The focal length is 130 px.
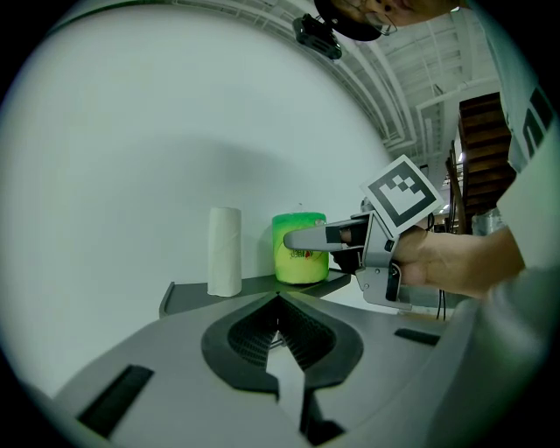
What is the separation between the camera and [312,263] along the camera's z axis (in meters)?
0.177

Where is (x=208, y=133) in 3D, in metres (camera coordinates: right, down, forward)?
(-0.124, -0.159, 0.187)

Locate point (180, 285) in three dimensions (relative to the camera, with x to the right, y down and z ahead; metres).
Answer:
(-0.134, 0.083, 0.144)

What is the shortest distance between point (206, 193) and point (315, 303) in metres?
0.197

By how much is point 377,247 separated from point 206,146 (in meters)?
0.277

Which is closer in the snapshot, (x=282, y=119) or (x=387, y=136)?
(x=282, y=119)

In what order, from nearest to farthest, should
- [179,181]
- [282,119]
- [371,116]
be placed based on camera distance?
[179,181], [282,119], [371,116]

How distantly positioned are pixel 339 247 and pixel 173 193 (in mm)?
232

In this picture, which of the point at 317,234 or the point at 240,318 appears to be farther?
the point at 317,234

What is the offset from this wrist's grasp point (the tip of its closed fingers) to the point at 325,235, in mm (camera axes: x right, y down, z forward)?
(47, -39, 46)

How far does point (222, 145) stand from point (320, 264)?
254 millimetres

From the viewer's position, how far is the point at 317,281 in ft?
0.581

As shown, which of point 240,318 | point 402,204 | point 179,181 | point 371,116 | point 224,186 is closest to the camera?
point 240,318

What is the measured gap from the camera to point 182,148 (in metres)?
0.162

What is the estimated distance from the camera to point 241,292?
0.491ft

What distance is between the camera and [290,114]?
31.6cm

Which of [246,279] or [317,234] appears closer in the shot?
[317,234]

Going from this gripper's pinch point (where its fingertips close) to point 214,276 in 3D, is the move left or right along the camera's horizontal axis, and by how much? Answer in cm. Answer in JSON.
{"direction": "left", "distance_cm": 8.0}

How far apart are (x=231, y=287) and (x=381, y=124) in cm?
227.7

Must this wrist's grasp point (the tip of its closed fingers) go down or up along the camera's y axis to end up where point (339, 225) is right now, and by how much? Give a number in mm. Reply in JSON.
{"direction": "up", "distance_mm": 52}

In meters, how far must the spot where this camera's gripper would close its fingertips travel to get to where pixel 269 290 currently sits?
0.064

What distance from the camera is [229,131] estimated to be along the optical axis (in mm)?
210

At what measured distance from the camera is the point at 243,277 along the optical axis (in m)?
0.204

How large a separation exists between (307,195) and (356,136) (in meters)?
0.685

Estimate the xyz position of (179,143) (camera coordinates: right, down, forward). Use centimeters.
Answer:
(-15.9, -12.9, 15.9)

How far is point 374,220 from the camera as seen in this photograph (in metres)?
0.115

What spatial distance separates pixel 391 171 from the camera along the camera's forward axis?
11.0cm
